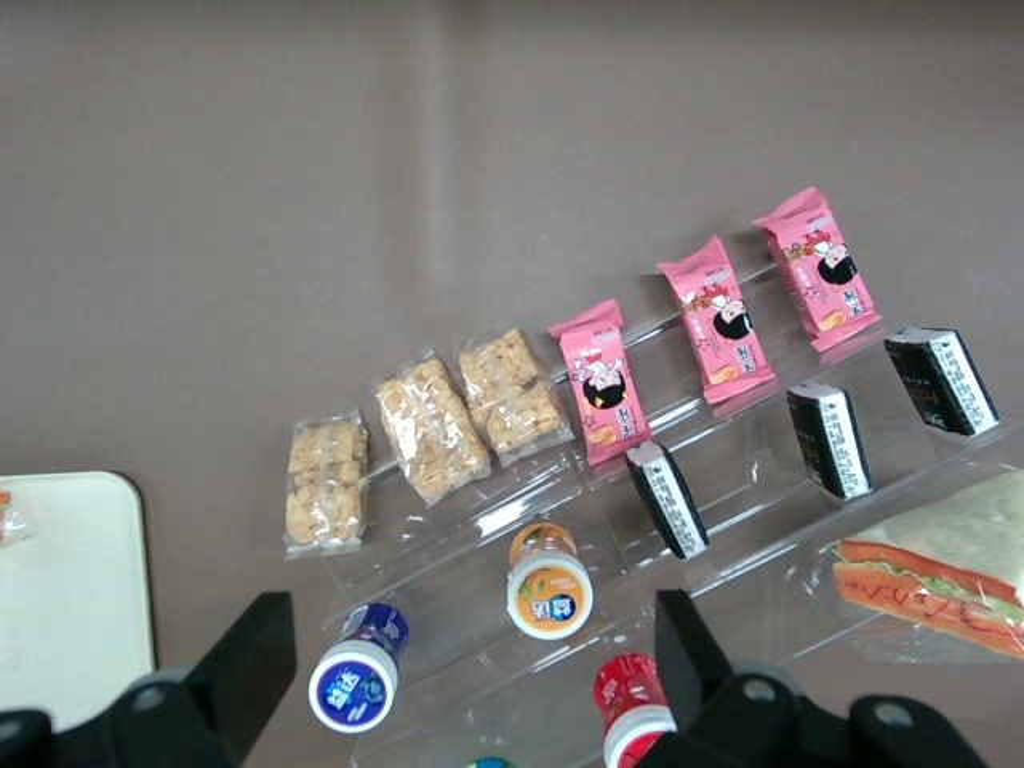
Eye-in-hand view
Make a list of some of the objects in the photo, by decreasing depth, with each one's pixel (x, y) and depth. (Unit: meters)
white tray: [76, 631], 0.567 m
pink snack package: [613, 420], 0.496 m
pink snack package: [732, 359], 0.493 m
pink snack package: [807, 244], 0.489 m
black small box: [936, 368], 0.420 m
black small box: [653, 469], 0.419 m
black small box: [823, 416], 0.418 m
white bottle blue lid: [352, 688], 0.397 m
white bottle orange lid: [549, 592], 0.396 m
sandwich: [954, 565], 0.338 m

